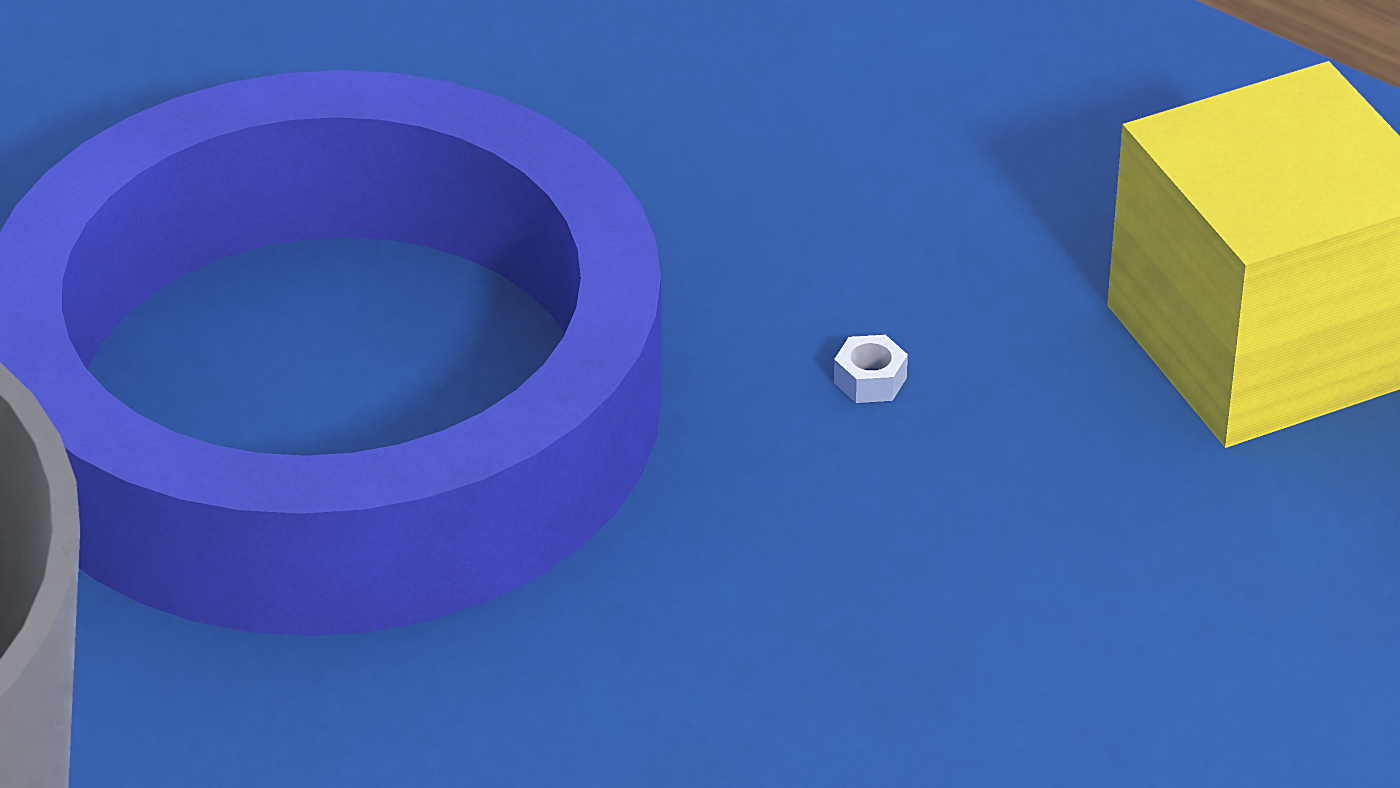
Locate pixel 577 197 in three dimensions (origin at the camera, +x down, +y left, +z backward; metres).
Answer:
(-0.029, 0.018, -0.652)

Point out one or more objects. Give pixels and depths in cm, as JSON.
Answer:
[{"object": "nut", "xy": [874, 358], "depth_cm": 65.8}]

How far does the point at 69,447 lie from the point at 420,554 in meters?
0.052

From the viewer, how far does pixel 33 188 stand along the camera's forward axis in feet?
2.143

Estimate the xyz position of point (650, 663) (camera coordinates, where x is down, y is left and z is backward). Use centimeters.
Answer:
(3.8, 0.7, -61.3)

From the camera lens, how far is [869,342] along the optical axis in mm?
656

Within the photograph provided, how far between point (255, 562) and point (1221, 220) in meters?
0.148

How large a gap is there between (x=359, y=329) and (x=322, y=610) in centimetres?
6.6

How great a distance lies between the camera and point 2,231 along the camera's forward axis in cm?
64.6

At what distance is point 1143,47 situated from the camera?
0.718 m

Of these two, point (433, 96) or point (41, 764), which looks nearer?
point (41, 764)

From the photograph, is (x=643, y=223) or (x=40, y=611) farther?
(x=643, y=223)

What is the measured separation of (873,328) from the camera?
666 mm

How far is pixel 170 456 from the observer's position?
2.000 feet

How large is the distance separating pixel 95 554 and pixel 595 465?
2.86 inches

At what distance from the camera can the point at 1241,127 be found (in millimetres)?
646

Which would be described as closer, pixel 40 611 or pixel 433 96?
pixel 40 611

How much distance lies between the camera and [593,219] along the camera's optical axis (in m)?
0.648
